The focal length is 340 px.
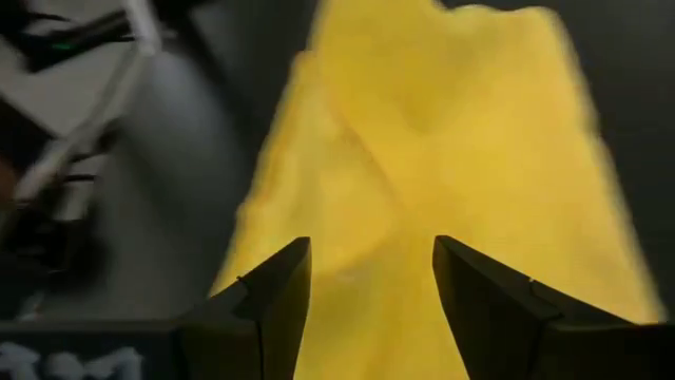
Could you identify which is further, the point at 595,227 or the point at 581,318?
the point at 595,227

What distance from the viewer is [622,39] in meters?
0.218

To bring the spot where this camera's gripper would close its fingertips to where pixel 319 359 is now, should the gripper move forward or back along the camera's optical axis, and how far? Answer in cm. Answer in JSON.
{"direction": "forward", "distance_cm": 5.0}

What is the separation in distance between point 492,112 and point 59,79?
61.3 centimetres

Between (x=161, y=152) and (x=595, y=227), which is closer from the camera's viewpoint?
(x=595, y=227)

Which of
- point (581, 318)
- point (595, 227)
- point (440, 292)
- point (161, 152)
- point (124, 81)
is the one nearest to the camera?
point (581, 318)

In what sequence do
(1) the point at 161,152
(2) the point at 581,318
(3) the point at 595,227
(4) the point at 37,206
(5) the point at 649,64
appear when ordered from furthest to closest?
(1) the point at 161,152, (4) the point at 37,206, (5) the point at 649,64, (3) the point at 595,227, (2) the point at 581,318

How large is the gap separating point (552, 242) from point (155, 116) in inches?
13.95

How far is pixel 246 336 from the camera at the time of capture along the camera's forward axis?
5.3cm

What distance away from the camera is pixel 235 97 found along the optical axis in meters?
0.318

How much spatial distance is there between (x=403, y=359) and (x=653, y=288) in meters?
0.107

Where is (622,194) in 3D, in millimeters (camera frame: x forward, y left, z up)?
(163, -136, -1)

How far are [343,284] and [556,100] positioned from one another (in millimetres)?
164

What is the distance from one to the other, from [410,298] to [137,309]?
0.549ft

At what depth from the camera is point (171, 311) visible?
20.3 centimetres

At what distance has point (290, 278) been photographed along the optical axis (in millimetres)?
77

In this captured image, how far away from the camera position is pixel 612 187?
0.548 ft

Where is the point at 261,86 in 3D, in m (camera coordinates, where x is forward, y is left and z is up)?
(0.317, 0.073, 0.098)

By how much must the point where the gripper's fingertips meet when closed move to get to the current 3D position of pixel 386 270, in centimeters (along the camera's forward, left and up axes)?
(6.2, -1.3, -2.1)

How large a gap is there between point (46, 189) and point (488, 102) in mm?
336

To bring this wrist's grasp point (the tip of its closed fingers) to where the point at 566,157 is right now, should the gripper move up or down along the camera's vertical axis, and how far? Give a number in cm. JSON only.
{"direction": "up", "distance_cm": 3.7}

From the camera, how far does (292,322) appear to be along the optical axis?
0.265 feet

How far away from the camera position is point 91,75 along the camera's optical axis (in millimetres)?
478

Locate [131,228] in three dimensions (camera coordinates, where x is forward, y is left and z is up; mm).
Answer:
(257, 157, -27)

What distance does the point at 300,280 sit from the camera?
8.6 cm

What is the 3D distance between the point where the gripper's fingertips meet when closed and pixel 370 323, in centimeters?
6.7

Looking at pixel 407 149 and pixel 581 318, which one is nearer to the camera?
pixel 581 318
